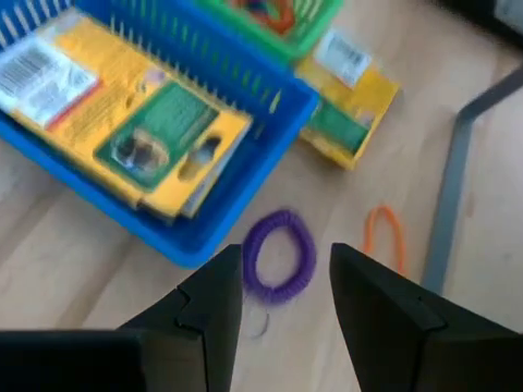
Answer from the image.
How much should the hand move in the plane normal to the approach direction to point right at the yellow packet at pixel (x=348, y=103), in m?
To center the yellow packet at pixel (x=348, y=103) on the tool axis, the gripper moves 0.059 meters right and 0.030 meters up.
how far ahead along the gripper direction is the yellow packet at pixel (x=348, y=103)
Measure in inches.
The yellow packet at pixel (x=348, y=103) is 6.4 inches ahead.
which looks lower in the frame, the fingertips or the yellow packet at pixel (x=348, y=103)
The fingertips are lower in the frame.
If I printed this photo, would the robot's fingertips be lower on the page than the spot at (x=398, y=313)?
No.
